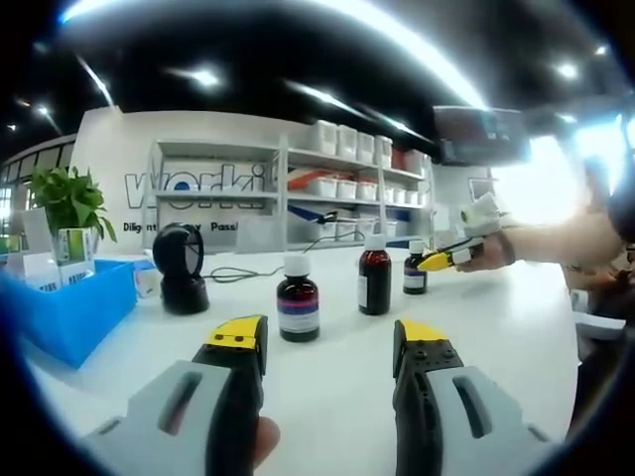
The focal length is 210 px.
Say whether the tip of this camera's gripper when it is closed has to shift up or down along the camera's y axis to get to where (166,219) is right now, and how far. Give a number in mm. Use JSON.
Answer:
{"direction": "up", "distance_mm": 278}

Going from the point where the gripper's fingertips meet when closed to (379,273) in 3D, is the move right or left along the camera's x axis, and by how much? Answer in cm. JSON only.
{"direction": "right", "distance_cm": 7.8}

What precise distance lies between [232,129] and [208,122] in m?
0.35

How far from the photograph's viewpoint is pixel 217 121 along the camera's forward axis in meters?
2.13

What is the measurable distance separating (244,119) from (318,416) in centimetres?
296.9

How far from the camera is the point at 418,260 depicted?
0.36 meters

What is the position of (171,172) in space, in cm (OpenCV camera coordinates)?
(-175.6, -77.6, 183.4)

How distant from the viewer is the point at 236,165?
225.8 centimetres

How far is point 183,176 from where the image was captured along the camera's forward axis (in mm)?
1904

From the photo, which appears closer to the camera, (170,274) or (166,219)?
(170,274)

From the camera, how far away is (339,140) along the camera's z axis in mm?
2444

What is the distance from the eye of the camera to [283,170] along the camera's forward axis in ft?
6.91

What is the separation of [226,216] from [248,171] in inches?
24.01

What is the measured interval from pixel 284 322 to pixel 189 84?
9.219ft

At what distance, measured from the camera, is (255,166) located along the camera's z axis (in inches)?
93.06

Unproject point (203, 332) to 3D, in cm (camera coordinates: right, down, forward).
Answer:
(-16.0, 12.2, 22.5)

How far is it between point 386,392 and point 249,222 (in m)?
1.06

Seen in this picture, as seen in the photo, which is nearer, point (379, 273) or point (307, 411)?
point (307, 411)

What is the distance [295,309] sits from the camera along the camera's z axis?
0.730ft

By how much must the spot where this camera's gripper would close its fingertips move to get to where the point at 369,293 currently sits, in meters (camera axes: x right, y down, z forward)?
(0.066, 0.025, 0.166)

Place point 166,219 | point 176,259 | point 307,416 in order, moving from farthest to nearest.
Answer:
point 166,219
point 176,259
point 307,416

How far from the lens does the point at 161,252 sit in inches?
9.62

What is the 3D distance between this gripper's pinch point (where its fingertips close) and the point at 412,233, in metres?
3.71

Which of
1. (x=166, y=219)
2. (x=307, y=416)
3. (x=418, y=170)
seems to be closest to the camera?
(x=307, y=416)

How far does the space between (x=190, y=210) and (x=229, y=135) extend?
3.523 feet

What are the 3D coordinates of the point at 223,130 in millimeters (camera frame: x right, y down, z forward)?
(-1295, -1399, 2195)

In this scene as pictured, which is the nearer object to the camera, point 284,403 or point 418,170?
point 284,403
